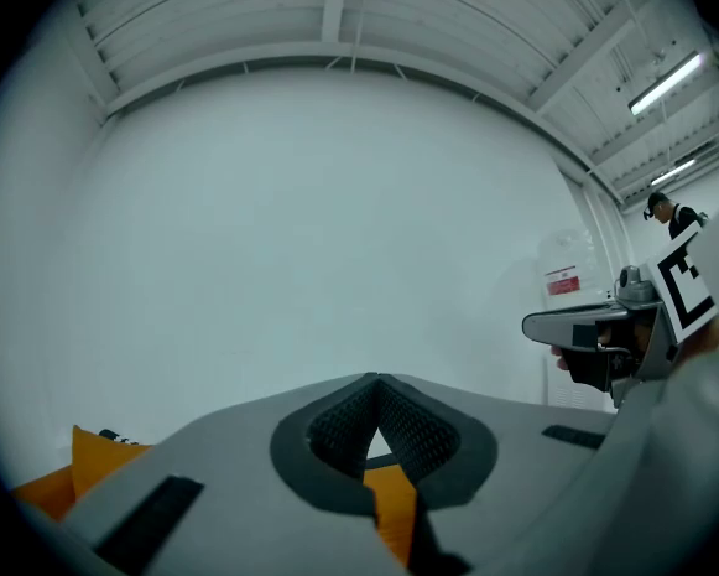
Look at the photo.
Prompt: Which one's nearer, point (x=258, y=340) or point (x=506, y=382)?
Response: point (x=258, y=340)

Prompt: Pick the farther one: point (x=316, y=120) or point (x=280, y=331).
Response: The more distant is point (x=316, y=120).

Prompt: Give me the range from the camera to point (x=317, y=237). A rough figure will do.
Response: Around 55 centimeters.

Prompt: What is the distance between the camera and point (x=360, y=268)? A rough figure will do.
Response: That's 55 centimeters.

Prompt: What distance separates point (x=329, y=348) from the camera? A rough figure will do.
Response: Around 50 centimeters.

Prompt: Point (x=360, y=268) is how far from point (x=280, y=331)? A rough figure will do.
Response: Roughly 29 centimeters.

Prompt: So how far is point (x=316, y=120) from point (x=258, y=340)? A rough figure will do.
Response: Straight line: 88 centimeters.

